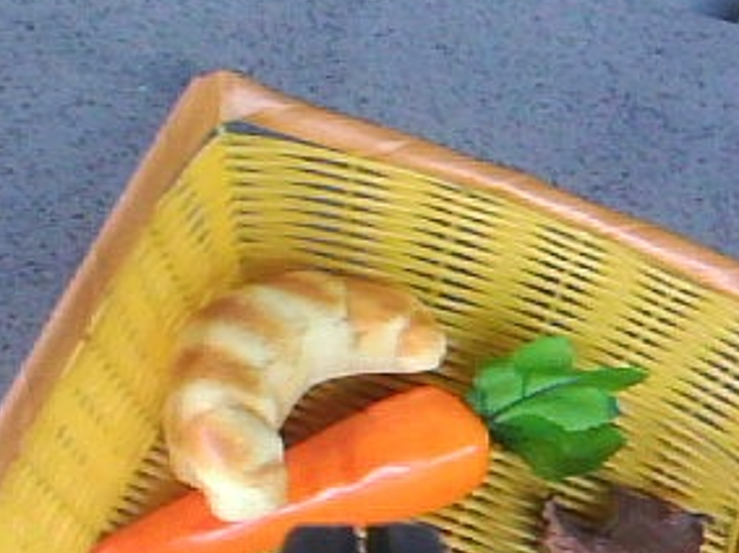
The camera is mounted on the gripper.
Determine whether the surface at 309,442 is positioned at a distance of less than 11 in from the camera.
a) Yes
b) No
b
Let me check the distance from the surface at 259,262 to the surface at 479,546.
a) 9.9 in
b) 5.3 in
b
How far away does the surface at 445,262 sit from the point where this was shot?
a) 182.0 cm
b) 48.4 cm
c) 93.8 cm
b
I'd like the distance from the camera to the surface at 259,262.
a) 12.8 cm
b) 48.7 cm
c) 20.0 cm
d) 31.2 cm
b
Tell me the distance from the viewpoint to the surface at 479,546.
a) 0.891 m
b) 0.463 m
b
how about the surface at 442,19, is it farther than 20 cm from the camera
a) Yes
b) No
a
